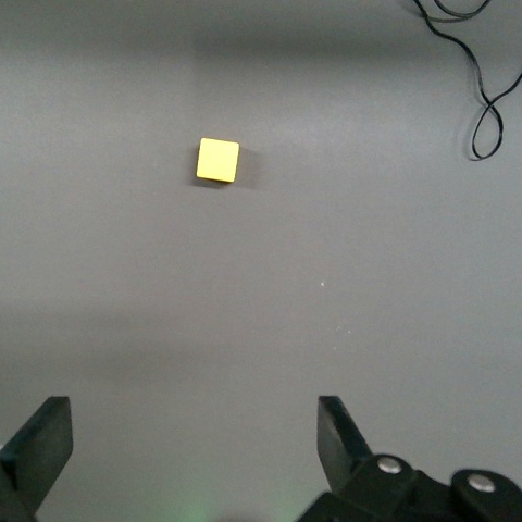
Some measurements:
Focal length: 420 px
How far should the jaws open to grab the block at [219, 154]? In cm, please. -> 4.9 centimeters.
